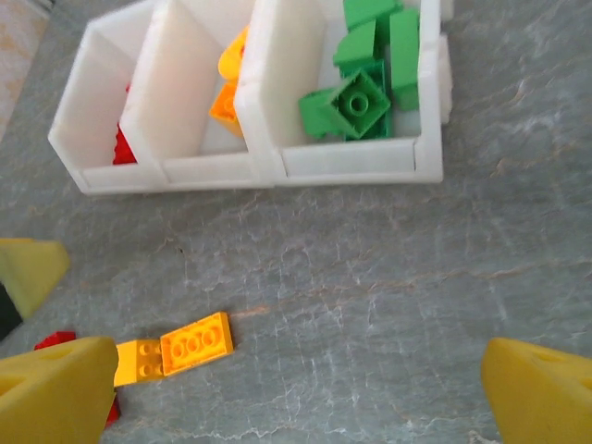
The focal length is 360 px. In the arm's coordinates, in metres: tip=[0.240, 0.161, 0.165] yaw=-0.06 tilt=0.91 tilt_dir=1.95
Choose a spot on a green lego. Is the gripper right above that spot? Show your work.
Green lego: at (356, 105)
Where the gripper would land: (420, 350)
Error right in the image: about -0.016 m
Error up in the image: about 0.155 m
Image right, in the arm's axes = (cos(yaw), sin(yaw)) = (cos(-0.06), sin(-0.06)) = (0.998, -0.060)
Image up, in the arm's axes = (-sin(yaw), cos(yaw)) = (0.060, 0.998)
Move = error right * image right + error up * image up = -0.016 * (0.998, -0.060) + 0.155 * (0.060, 0.998) = (-0.007, 0.156) m
New position = tip + move = (0.240, 0.161) + (-0.007, 0.156) = (0.233, 0.317) m
Length of the move = sqrt((-0.007)^2 + 0.156^2) = 0.156 m
Lined up (within 0.02 m)? 0.156 >= 0.02, so no
